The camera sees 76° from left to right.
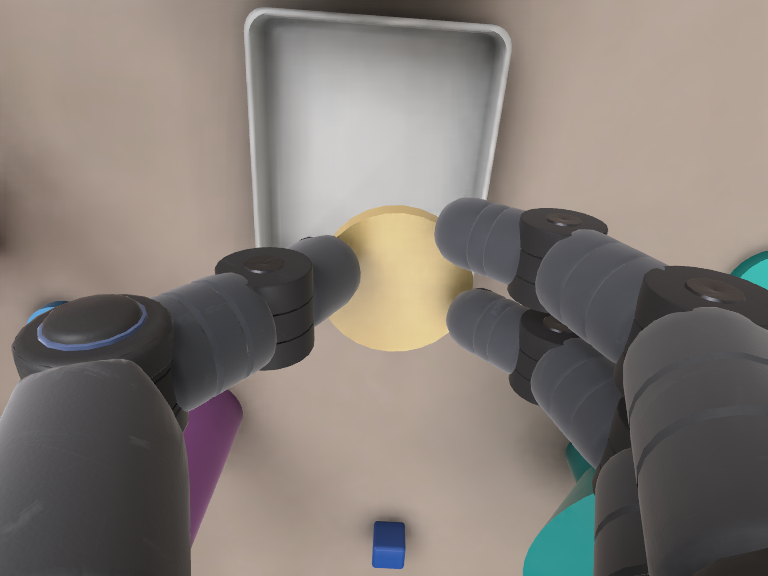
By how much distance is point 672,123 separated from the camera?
26.1 centimetres

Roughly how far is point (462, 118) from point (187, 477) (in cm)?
22.8

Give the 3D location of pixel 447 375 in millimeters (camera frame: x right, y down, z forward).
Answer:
(44, 60, 338)

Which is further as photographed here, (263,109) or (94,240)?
(94,240)

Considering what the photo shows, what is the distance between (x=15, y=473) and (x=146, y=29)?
0.819 ft

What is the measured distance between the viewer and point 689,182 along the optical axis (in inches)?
10.81

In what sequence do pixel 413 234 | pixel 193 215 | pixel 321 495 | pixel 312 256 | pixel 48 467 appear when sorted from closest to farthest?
pixel 48 467 → pixel 312 256 → pixel 413 234 → pixel 193 215 → pixel 321 495

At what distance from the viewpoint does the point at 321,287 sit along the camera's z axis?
0.131m

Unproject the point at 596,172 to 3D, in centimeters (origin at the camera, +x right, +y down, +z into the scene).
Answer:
(11.8, -6.4, 27.3)

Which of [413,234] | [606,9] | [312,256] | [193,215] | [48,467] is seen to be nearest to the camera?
[48,467]

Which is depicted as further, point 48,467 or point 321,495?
point 321,495

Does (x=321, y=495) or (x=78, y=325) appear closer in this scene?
(x=78, y=325)

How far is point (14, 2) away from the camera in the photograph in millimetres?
242

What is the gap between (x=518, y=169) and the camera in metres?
0.273

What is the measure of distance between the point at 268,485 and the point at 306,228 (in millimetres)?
222

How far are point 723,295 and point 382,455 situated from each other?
31.9 cm

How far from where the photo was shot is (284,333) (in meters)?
0.122

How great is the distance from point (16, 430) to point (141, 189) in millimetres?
243

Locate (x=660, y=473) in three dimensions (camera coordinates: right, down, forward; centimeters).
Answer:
(3.4, 2.3, 6.0)

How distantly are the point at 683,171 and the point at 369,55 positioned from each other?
0.182m

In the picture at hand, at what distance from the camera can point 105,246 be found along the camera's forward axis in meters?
0.300

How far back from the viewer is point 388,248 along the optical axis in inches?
6.24

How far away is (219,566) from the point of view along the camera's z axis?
43.8cm
